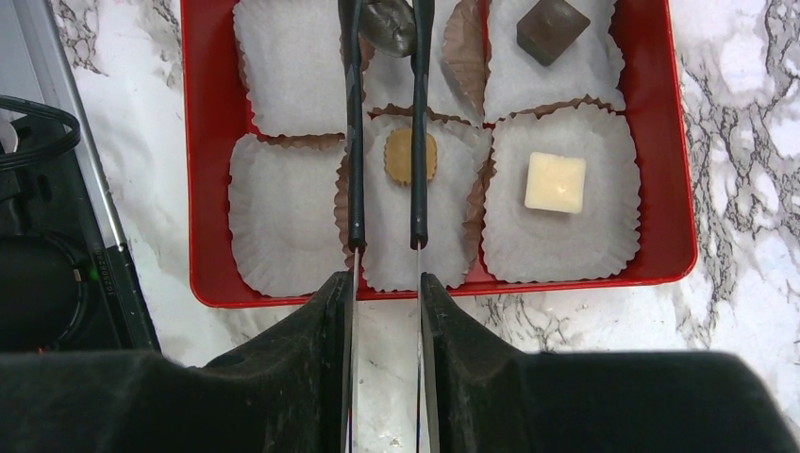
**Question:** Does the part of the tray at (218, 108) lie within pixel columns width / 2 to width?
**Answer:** No

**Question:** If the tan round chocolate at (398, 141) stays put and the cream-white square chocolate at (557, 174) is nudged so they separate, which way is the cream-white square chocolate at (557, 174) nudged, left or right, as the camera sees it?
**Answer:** Right

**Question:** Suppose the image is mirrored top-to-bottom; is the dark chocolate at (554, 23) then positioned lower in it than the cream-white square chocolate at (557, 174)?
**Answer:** Yes

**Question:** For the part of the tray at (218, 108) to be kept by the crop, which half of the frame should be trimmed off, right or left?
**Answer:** Right

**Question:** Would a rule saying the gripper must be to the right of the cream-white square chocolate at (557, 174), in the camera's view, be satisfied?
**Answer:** No

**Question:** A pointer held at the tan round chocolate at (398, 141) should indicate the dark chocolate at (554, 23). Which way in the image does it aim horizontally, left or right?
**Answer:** Right

